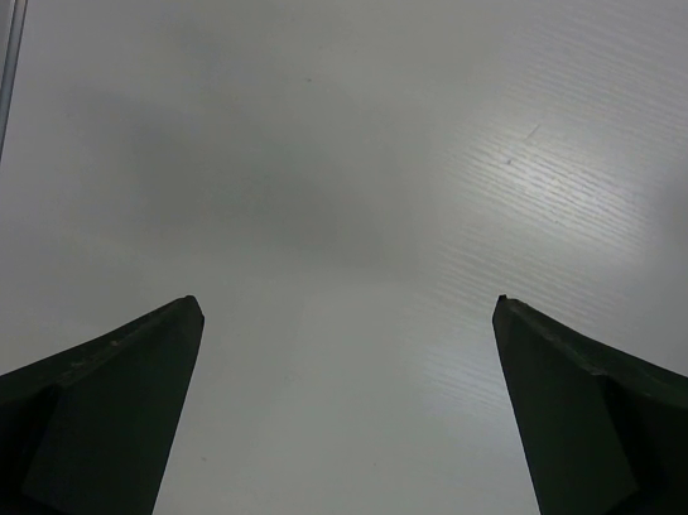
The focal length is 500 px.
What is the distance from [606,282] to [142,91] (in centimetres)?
28.7

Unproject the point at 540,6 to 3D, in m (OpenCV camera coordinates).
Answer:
(0.101, -0.129, 0.245)

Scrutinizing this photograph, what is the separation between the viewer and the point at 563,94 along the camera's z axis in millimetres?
255

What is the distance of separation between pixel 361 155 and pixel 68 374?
0.689 feet

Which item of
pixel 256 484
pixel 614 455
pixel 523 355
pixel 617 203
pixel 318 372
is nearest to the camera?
pixel 614 455

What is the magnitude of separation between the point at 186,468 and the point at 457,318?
21.3cm

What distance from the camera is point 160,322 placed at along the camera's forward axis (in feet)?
0.404

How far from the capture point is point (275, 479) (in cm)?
34.1

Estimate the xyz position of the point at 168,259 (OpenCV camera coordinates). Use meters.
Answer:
(-0.107, 0.001, 0.306)

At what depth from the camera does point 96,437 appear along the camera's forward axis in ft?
0.310

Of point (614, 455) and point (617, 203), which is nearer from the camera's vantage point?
point (614, 455)

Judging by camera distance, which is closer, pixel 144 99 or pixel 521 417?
pixel 521 417

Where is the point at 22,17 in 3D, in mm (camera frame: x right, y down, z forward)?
(-180, -134, 279)

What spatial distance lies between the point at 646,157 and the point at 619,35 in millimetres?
66

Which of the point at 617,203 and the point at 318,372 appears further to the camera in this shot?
the point at 318,372

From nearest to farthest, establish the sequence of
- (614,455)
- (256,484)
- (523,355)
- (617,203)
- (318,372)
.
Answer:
1. (614,455)
2. (523,355)
3. (617,203)
4. (318,372)
5. (256,484)

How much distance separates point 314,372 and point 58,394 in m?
0.240

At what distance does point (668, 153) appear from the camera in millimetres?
256

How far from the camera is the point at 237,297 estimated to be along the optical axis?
30.8 cm

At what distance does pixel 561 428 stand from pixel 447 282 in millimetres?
195

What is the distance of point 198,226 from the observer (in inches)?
11.74

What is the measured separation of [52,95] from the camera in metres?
0.287

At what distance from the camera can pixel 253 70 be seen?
0.887 ft
